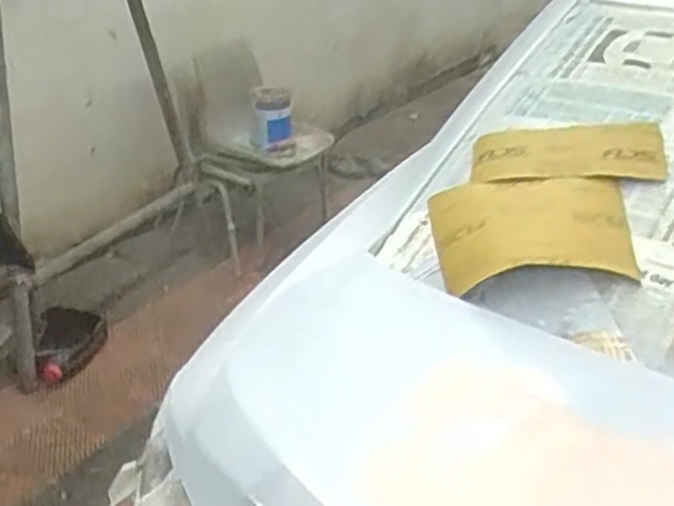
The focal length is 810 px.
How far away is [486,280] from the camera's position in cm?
86.5

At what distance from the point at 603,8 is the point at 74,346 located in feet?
5.976

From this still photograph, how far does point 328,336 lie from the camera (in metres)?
0.783

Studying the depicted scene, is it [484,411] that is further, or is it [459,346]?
[459,346]

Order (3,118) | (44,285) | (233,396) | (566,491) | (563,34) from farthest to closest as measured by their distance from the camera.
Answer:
(44,285) > (3,118) > (563,34) > (233,396) > (566,491)

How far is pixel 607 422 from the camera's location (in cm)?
68.6

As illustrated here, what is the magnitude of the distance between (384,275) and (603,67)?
0.460 metres

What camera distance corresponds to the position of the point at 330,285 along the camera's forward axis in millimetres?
872

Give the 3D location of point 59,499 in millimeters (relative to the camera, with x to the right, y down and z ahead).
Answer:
(-689, 613, 1984)

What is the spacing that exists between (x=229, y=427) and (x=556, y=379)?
11.65 inches

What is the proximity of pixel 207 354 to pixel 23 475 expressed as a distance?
1442mm

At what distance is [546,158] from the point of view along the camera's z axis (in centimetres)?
100.3

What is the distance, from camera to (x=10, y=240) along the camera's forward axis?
2.189 meters

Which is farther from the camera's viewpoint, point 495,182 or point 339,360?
point 495,182

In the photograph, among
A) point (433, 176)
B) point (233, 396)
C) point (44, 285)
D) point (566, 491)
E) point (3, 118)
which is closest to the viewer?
point (566, 491)

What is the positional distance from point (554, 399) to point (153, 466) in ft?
1.323

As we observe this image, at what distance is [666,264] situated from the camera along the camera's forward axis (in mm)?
851

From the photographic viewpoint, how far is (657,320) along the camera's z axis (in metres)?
0.808

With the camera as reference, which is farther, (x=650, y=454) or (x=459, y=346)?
(x=459, y=346)

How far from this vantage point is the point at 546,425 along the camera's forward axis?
2.222 ft

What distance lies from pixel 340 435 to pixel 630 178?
48.7 centimetres

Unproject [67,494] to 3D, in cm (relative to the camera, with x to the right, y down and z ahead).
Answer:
(-67.4, 60.4, 199.9)

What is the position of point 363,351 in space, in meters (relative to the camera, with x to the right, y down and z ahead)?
(0.025, 0.093, 0.763)
